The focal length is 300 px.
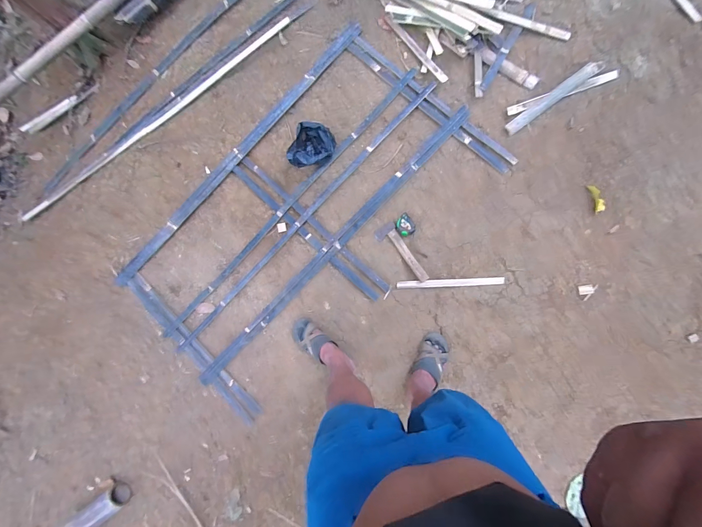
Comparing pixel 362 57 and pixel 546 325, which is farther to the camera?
pixel 362 57

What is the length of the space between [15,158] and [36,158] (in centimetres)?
12.1

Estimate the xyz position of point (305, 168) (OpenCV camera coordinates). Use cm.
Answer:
(-19.3, -39.8, 125.3)

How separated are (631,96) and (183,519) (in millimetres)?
2444

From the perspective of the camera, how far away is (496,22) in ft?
3.66

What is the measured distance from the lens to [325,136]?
3.896 ft

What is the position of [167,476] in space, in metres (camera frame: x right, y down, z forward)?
(-0.757, 0.880, 1.232)

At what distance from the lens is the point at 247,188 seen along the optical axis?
1286 millimetres

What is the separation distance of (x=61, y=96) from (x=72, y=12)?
445 mm

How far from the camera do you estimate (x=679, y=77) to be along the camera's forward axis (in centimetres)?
107.6

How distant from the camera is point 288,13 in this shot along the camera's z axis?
1290mm

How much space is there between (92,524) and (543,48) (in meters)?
2.63

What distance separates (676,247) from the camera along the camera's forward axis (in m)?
1.05

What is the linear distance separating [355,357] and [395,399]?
22.6 centimetres

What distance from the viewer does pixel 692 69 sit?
1.07m

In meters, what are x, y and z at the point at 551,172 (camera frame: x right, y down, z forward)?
(0.759, -0.342, 1.127)

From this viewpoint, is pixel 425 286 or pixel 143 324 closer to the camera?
pixel 425 286

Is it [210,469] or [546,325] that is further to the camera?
[210,469]

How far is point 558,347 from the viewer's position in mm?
1102

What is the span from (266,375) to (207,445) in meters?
0.38

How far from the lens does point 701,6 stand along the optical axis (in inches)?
42.11
